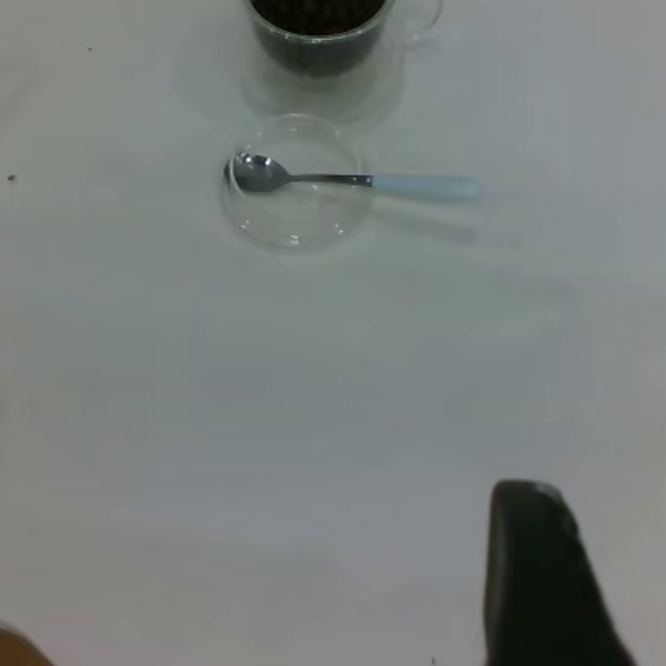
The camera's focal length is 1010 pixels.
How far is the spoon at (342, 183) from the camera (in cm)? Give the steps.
Actual span ≈ 14.0 cm
Opposite edges: (224, 170), (474, 198)
Span in pixels = sqrt((474 - 224)^2 + (198 - 170)^2) = 252 px
Distance from the camera = focal length * actual span / span in pixels = 1010 * 14.0 / 252 = 56.1 cm
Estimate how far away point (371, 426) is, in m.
0.490
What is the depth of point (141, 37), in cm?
62.2
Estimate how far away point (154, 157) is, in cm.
57.5
